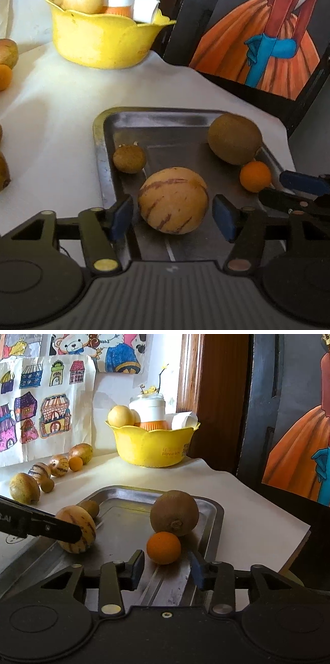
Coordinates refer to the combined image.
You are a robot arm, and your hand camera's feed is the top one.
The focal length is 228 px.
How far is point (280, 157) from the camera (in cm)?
32.2
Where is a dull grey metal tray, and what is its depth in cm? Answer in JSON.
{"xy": [103, 146], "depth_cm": 20.3}
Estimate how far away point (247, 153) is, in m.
0.227
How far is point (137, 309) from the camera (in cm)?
4.0
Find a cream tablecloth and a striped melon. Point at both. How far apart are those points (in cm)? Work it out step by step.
Cream tablecloth: at (48, 103), depth ≈ 23.5 cm
Striped melon: at (173, 199), depth ≈ 14.6 cm
Difference in the image plane ≈ 16.8 cm
Depth difference = 23.5 - 14.6 = 8.9 cm
Distance = √(difference in the image plane² + depth difference²) = √(16.8² + 8.9²) = 19.0 cm
